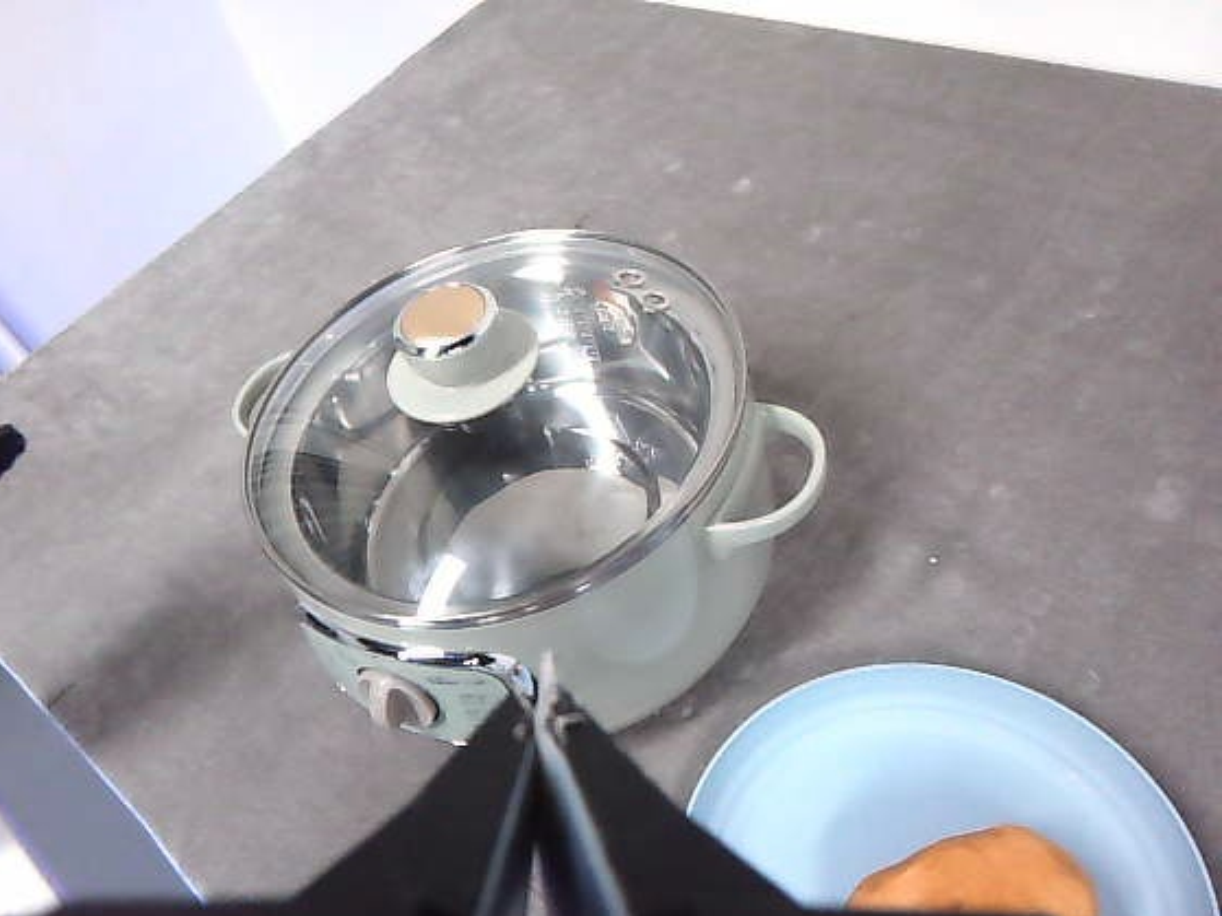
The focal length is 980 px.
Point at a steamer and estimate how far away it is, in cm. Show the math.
Position in the image: (676, 615)
Opposite edges: (313, 644), (738, 336)
Apparent span = sqrt((738 - 313)**2 + (644 - 336)**2) = 525 px
Real span ~ 23.5 cm
Distance = focal length * real span / apparent span = 980 * 23.5 / 525 = 43.9 cm
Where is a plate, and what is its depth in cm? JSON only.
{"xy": [873, 766], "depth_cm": 44.3}
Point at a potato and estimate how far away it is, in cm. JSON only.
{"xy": [976, 877], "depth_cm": 35.9}
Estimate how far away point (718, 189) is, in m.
0.72
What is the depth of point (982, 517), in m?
0.51
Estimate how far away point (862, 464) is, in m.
0.55
